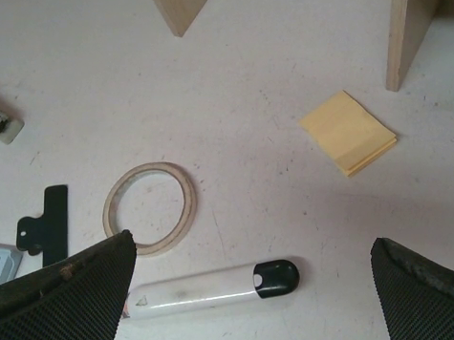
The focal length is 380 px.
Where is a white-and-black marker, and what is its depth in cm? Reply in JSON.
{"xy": [210, 289], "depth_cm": 30.1}
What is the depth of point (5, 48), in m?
0.521
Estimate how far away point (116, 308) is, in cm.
13.0
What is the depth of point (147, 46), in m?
0.446
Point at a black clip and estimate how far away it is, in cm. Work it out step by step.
Location: (43, 220)
Endpoints: (17, 225), (67, 225)
Size in the image = 67 - 17 = 50 px
Actual size ≈ 4.6 cm
Distance = focal length × actual size / size in the image = 380 × 4.6 / 50 = 35.0 cm
